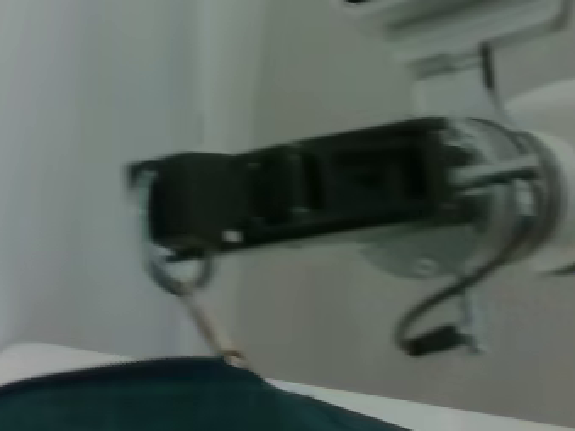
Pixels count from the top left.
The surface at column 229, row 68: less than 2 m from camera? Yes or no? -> yes
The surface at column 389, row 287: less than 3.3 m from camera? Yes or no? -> yes
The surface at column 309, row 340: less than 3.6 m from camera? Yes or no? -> yes
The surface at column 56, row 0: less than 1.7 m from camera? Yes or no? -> yes
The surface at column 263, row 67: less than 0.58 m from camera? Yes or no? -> no
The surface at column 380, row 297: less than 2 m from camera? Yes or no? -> yes
